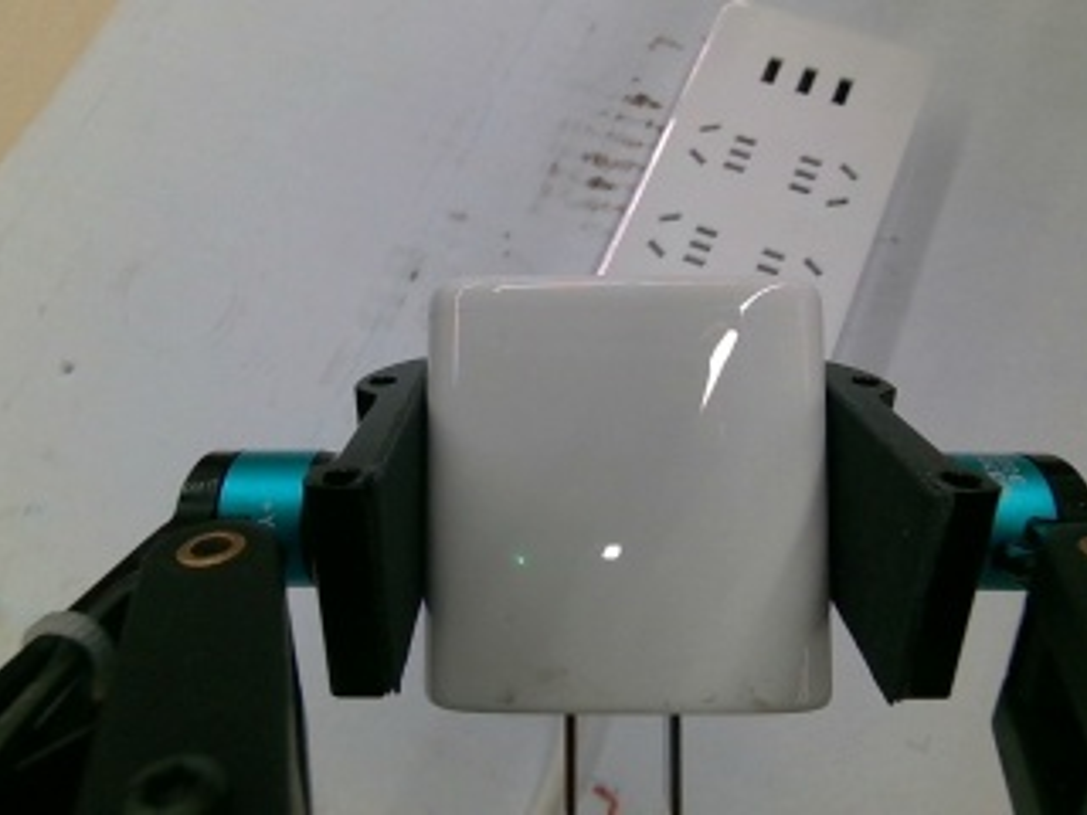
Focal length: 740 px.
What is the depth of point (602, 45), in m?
0.33
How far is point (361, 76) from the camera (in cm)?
33.7
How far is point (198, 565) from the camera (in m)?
0.07
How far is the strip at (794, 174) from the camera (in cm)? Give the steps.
Physical size ≈ 8.6 cm
Endpoints: (665, 129), (886, 207)
Size in pixels = √((886 − 665)² + (207 − 129)²) = 234 px
Depth = focal length × physical size / size in pixels = 740 × 8.6 / 234 = 27.2 cm
